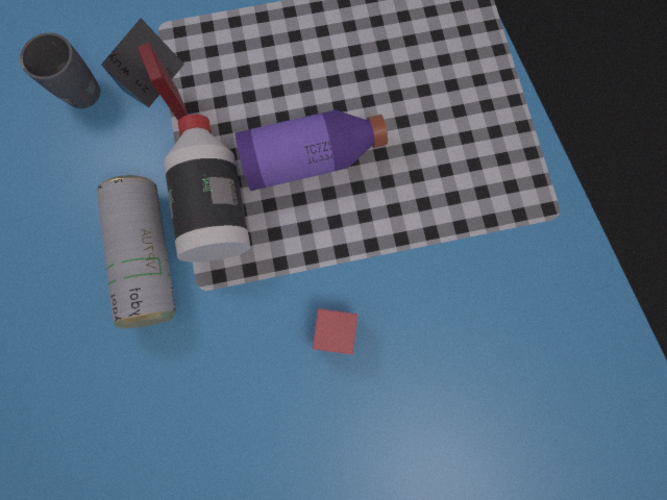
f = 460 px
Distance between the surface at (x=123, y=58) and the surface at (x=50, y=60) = 7.3 cm
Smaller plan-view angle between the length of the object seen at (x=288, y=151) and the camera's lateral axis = 14 deg
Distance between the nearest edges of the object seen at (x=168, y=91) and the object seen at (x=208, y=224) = 2.0 cm
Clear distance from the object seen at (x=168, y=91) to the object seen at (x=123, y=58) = 0.8 cm
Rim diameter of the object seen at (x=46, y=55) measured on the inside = 4.3 cm
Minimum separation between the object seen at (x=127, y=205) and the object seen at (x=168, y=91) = 7.3 cm
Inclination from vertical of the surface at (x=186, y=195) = 71 deg
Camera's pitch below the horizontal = 79 deg
